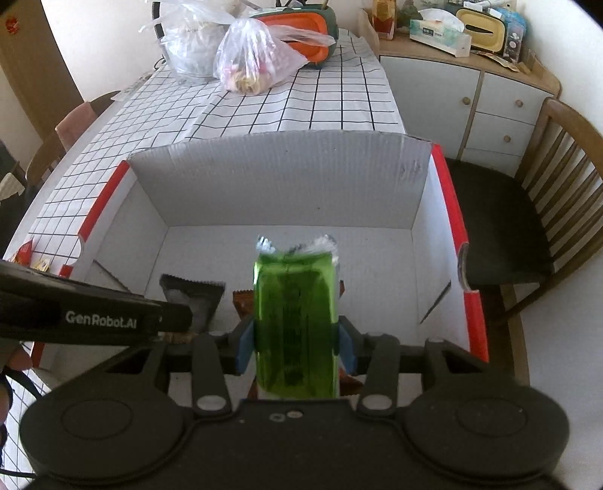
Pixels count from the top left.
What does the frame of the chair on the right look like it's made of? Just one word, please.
Wood
What's the depth of the spot at pixel column 245, row 138 in this frame, in inches?
8.1 inches
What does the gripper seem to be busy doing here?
Handling a green packet over a box
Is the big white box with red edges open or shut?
It's open
How far apart, point to point, are the green snack packet located at column 296, row 320 and the spot located at column 301, row 22, in inches?
22.0 inches
Compute the depth of the wooden chair located at column 528, row 210 in camera coordinates. In inches, please.
24.8 inches
Distance from camera to the green snack packet located at column 296, row 320: does it exceed 2.4 inches? Answer yes or no.
yes
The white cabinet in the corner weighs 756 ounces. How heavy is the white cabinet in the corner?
The white cabinet weighs 756 ounces.
